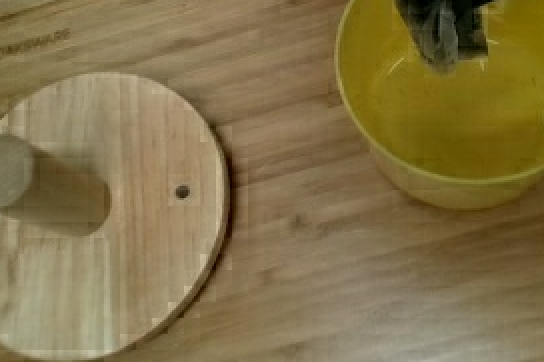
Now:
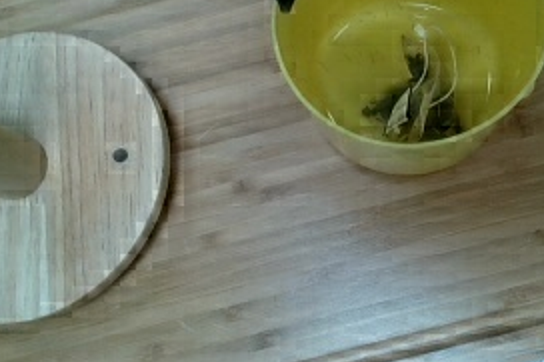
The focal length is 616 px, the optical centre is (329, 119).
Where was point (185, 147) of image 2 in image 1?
[243, 182]
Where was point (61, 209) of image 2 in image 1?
[124, 244]
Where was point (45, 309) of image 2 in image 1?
[108, 346]
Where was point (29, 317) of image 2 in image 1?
[92, 355]
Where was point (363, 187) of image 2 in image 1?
[421, 221]
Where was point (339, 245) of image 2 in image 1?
[398, 280]
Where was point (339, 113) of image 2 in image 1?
[396, 145]
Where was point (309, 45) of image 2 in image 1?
[365, 80]
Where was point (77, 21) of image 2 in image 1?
[137, 60]
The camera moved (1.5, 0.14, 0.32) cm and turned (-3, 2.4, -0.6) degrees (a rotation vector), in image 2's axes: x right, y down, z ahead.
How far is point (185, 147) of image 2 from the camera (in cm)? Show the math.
Match in image 1: (243, 182)
Lens distortion: small
Without the rotation = (243, 182) rotated by (3, -2.4, 0.6) degrees = (216, 149)
Parallax in x = 216 − 185 = 31 px
Pixels from centre = 216 − 329 = -113 px
Depth = (focal length × move right − pixels from centre × move ahead) ÷ parallax = (616 × 1.5 − (-113) × 0.32) ÷ 31 = (924 − (-36.16)) ÷ 31 = 960.16 ÷ 31 = 31.0 cm
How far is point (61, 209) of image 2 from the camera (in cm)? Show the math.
Match in image 1: (124, 244)
Lens distortion: small
Without the rotation = (124, 244) rotated by (3, -2.4, 0.6) degrees = (96, 210)
Parallax in x = 96 − 61 = 35 px
Pixels from centre = 96 − 329 = -233 px
Depth = (focal length × move right − pixels from centre × move ahead) ÷ parallax = (616 × 1.5 − (-233) × 0.32) ÷ 35 = (924 − (-74.56)) ÷ 35 = 998.56 ÷ 35 = 28.5 cm
